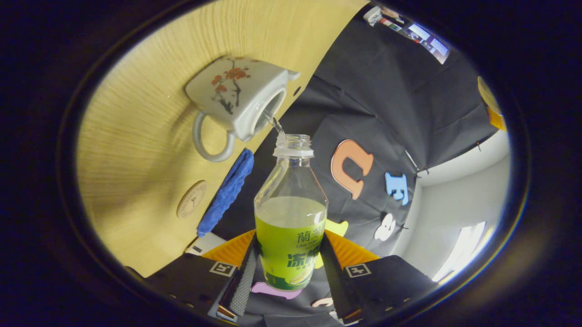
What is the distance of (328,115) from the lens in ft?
2.704

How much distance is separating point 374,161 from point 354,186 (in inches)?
11.79

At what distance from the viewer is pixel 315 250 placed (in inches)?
4.21

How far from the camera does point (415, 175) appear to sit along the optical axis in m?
1.136

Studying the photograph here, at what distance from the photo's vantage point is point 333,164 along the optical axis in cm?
77.9

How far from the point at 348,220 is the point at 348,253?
2.580ft

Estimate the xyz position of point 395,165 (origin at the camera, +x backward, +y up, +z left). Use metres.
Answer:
(-0.995, 0.015, -0.870)

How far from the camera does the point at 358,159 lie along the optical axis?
84.8 centimetres

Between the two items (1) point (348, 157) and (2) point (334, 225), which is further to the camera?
(1) point (348, 157)

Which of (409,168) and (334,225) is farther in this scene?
(409,168)

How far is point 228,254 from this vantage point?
8.1cm

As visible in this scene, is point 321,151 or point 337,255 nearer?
point 337,255

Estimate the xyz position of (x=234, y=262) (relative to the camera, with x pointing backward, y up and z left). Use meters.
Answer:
(-0.072, -0.073, 0.039)

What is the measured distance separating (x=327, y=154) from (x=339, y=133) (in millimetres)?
186

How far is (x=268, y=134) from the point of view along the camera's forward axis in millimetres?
694

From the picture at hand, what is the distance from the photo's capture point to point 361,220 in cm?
79.3

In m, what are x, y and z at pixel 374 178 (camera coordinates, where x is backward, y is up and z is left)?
(-0.893, -0.088, -0.572)

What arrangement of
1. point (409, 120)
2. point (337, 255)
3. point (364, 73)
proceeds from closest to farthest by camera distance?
point (337, 255) < point (364, 73) < point (409, 120)

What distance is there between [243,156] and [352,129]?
757 mm

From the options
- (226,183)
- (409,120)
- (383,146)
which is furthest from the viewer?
(383,146)

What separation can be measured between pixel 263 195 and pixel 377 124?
3.898 ft

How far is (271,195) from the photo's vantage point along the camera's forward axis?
0.107 metres

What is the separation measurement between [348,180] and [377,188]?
294 mm
